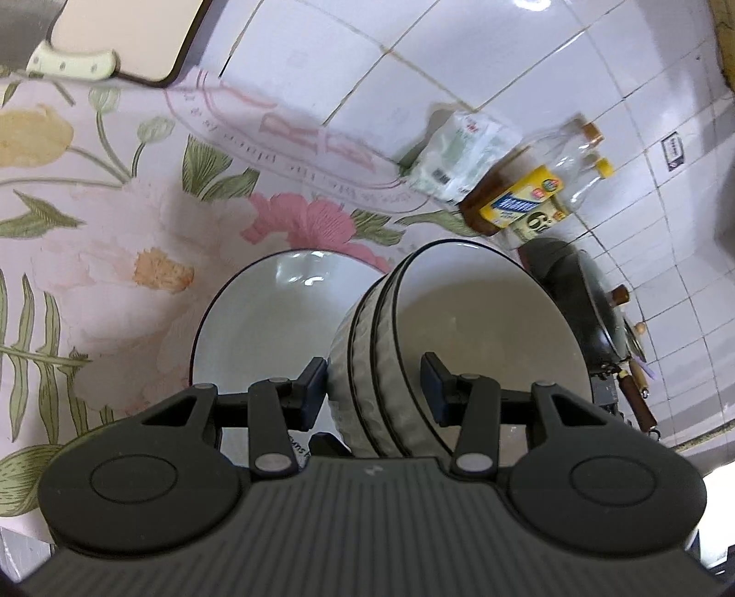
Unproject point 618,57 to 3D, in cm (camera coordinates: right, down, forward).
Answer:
(33.6, -31.3, 29.6)

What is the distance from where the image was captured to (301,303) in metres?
0.234

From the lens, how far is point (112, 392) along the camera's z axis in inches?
5.95

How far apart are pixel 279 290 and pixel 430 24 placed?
1.057 ft

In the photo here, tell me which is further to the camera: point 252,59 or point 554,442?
point 252,59

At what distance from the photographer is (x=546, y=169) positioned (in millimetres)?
428

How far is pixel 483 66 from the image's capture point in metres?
0.341

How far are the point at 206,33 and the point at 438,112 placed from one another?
0.304 meters

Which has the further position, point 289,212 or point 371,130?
point 371,130

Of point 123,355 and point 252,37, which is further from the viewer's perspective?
point 252,37

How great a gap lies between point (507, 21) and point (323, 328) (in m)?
0.383

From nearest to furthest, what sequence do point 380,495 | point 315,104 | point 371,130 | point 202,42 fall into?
point 380,495
point 202,42
point 315,104
point 371,130

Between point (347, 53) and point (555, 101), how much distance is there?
29.0cm

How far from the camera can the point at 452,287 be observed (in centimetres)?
17.7

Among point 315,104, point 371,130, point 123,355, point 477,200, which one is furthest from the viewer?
point 477,200

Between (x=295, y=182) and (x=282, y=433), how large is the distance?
0.291m

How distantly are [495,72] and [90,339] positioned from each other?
481mm

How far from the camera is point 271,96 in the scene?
0.354 meters

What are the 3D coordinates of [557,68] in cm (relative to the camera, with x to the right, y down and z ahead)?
(24.2, -28.4, 33.3)

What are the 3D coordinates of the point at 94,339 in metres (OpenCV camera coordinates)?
(-0.168, 0.032, 0.155)

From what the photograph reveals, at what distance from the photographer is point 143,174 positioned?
218 millimetres

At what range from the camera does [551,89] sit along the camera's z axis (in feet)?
1.193

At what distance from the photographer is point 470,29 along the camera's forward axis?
0.296 metres
